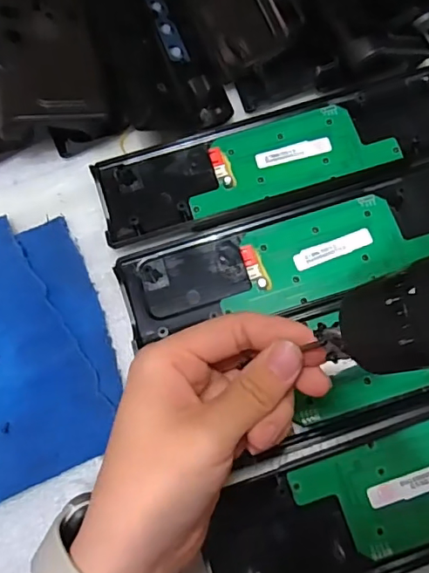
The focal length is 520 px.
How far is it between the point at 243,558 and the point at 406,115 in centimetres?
28.6

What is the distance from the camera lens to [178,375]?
0.23m

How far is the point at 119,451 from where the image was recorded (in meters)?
0.22

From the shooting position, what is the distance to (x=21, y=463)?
0.30 meters

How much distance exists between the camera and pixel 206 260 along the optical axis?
327mm

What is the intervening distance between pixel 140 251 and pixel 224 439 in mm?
157

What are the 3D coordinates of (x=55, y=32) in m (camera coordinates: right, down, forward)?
(-0.105, -0.169, 0.341)

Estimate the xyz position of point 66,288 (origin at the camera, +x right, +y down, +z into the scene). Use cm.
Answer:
(-9.1, 0.0, 32.7)

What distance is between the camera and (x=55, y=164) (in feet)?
1.18

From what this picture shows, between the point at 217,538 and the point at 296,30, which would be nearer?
the point at 217,538

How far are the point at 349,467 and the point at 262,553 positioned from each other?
0.06 metres

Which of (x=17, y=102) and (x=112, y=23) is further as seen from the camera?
(x=112, y=23)

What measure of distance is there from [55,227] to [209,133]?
0.388 ft

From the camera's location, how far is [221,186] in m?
0.33

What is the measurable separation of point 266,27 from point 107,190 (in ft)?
0.51

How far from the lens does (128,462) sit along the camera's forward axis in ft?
0.69

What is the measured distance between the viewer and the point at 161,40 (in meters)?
0.37

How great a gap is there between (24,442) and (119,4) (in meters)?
0.30

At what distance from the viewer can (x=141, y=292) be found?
32.5cm

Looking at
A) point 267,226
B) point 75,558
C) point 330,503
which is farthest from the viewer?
point 267,226

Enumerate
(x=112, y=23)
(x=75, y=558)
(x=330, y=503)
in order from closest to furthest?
(x=75, y=558) → (x=330, y=503) → (x=112, y=23)

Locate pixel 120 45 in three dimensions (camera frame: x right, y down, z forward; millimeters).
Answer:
(-64, -166, 353)

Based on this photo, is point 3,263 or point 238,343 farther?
point 3,263
